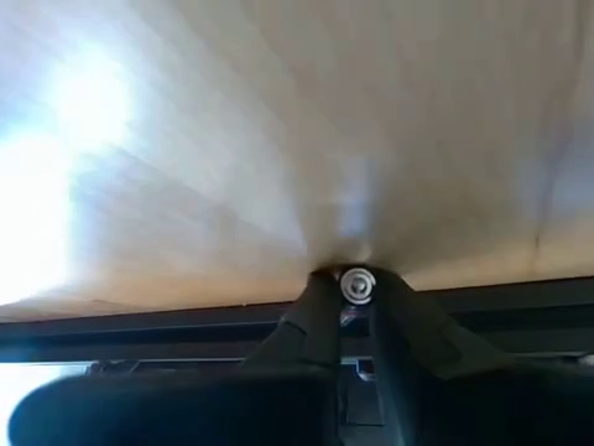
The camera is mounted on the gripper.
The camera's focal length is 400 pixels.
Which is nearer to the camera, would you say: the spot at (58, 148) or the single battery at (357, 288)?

The spot at (58, 148).

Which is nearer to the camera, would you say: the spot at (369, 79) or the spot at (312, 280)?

The spot at (369, 79).

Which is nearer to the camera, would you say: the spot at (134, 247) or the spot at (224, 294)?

The spot at (134, 247).

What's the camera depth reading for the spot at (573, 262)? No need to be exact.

About 101 mm.

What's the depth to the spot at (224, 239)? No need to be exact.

About 97 mm.

